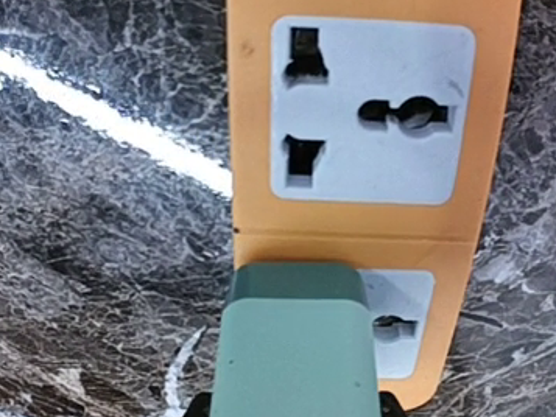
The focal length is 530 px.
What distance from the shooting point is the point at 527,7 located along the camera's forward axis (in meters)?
0.105

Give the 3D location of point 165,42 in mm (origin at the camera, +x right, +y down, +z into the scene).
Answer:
(-26, -37, 116)

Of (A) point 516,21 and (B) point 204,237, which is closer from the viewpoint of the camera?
(A) point 516,21

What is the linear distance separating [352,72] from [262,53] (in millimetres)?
15

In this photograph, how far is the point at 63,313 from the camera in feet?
0.538

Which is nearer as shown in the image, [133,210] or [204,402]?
[204,402]

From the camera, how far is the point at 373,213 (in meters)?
0.099

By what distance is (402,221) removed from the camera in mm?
100

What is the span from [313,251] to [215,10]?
5.6 cm

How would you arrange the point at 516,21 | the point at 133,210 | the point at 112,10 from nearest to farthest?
the point at 516,21
the point at 112,10
the point at 133,210

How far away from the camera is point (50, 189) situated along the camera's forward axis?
139mm

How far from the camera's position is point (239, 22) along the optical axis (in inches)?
3.27

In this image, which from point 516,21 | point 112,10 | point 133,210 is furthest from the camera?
point 133,210

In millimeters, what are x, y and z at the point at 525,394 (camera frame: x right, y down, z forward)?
(88, 69, 171)

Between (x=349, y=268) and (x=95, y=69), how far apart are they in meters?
0.075

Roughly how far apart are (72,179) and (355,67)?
87 mm

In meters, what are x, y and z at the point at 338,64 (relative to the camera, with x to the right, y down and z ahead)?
(0.010, -0.024, 0.085)

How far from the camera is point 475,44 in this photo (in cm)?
8.2

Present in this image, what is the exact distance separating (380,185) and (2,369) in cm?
16.9

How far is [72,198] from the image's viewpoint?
14.0cm

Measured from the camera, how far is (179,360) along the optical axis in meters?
0.170

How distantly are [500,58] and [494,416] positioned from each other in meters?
0.147

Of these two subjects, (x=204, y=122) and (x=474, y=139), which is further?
(x=204, y=122)
